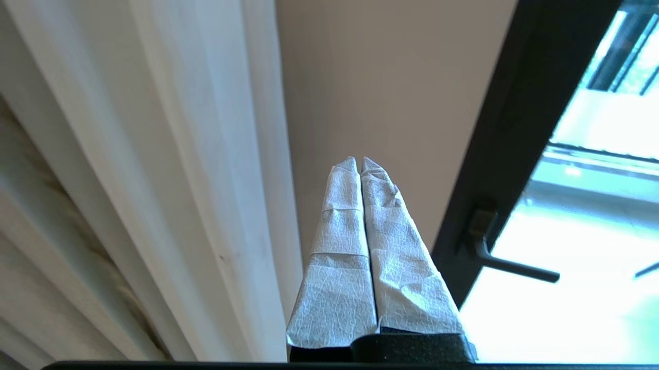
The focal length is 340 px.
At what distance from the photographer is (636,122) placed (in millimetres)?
1852

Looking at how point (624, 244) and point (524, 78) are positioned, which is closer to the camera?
point (524, 78)

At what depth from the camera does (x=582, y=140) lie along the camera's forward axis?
199.3 cm

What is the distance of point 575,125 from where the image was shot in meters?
1.944

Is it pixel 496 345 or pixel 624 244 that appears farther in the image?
pixel 624 244

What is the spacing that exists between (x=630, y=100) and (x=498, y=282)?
1.240 m

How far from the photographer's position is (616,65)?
5.613ft

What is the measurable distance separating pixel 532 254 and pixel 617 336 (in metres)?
0.477

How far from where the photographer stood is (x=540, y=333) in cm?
150.2

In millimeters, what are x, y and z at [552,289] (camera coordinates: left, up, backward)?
(-1068, -447, -1611)

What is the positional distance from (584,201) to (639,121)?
1.699 ft

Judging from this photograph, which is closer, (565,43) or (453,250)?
(565,43)

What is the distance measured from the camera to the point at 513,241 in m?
1.844

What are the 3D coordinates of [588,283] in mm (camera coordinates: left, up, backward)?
(-1300, -442, -1688)

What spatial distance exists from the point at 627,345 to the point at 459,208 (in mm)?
1600

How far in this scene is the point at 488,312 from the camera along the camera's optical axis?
156.2 centimetres

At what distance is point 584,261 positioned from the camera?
1.779 m
